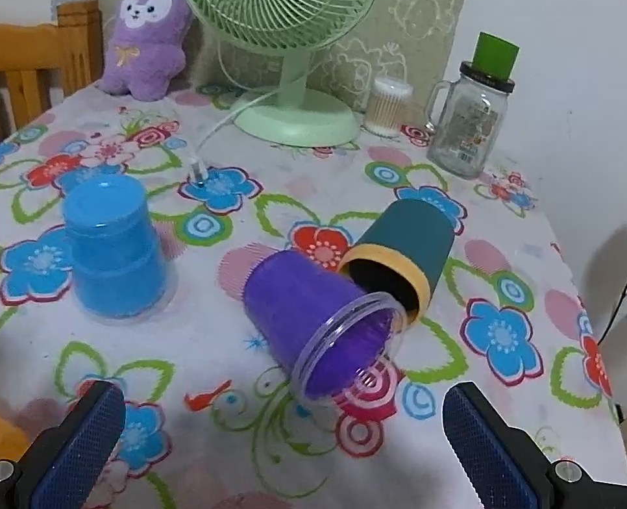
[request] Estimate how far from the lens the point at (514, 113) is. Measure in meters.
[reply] 0.55
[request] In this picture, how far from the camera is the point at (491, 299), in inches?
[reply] 13
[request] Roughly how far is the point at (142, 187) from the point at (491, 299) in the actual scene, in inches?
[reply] 11
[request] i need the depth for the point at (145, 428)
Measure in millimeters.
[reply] 192
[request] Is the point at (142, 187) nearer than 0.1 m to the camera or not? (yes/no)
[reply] no
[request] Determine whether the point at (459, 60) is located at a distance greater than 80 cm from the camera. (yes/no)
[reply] no
